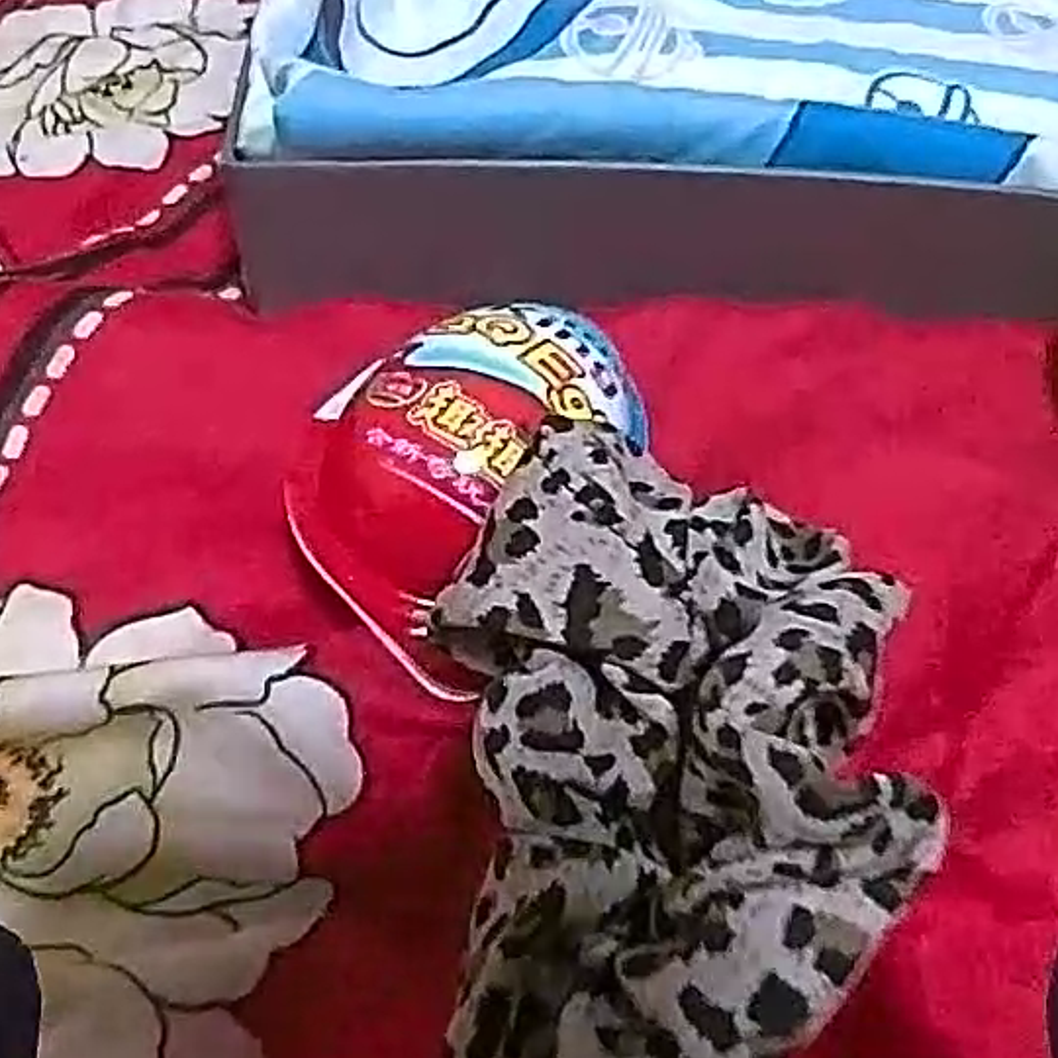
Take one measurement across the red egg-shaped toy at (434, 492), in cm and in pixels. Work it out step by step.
Real size ≈ 6.1 cm
Endpoints: (350, 610), (567, 310)
Size in the image = √((567 - 350)² + (610 - 310)²) = 370 px
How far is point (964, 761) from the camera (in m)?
0.178
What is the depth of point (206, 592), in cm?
19.3
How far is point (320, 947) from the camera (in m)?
0.164
